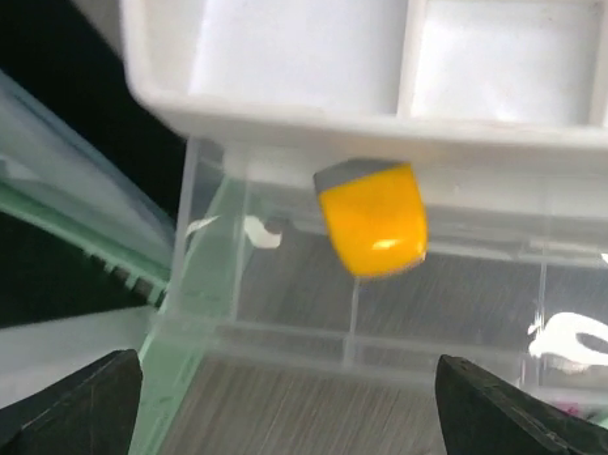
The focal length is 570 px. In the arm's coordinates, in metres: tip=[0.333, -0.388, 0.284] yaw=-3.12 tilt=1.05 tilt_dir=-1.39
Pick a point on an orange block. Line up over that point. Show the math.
Orange block: at (374, 217)
Where the gripper would land: (389, 374)
Error right in the picture: about 0.013 m (measured in the arm's xy plane; from this camera angle, the point appears left of the landing spot)
Error up in the picture: about 0.065 m
Picture right, in the arm's axes = (cos(yaw), sin(yaw)) = (cos(-3.12), sin(-3.12)) = (-1.000, -0.022)
Picture up, in the arm's axes = (-sin(yaw), cos(yaw)) = (0.022, -1.000)
Move = error right * picture right + error up * picture up = 0.013 * (-1.000, -0.022) + 0.065 * (0.022, -1.000) = (-0.012, -0.065) m
New position = tip + move = (0.333, -0.388) + (-0.012, -0.065) = (0.321, -0.453) m
Distance to move = sqrt((-0.012)^2 + (-0.065)^2) = 0.066 m
Lined up to begin with (within 0.02 m)? 0.066 >= 0.02, so no
